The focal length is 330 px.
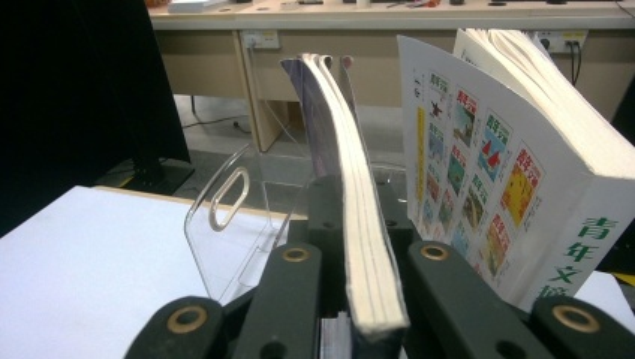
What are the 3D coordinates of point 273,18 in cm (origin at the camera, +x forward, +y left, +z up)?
(140.2, 19.0, 69.9)

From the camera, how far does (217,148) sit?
6.417 ft

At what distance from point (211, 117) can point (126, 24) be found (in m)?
1.083

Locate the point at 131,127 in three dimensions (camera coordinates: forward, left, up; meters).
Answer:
(1.451, 0.835, 0.235)

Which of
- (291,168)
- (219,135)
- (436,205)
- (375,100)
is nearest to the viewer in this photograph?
(436,205)

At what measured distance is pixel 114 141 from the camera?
5.261ft

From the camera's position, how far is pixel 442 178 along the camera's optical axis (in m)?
0.234

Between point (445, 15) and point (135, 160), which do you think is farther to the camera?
point (135, 160)

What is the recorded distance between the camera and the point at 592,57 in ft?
3.889

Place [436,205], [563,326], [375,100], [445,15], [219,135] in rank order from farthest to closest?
1. [219,135]
2. [375,100]
3. [445,15]
4. [436,205]
5. [563,326]

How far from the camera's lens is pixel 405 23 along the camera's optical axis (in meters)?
1.267

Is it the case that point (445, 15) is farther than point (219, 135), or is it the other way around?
point (219, 135)

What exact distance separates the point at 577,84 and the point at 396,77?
690mm

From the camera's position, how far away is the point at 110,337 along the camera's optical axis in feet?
1.122

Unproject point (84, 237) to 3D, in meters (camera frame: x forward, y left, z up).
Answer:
(0.470, 0.338, -0.083)

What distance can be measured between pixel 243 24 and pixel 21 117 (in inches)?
36.43

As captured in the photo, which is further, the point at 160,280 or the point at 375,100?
the point at 375,100

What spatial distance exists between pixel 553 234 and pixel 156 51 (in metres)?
1.496

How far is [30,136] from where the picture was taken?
1.225 meters

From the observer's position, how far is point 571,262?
11.0 cm

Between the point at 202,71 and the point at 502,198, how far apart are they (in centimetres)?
176.5

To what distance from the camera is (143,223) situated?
488mm

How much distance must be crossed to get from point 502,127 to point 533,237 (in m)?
0.054
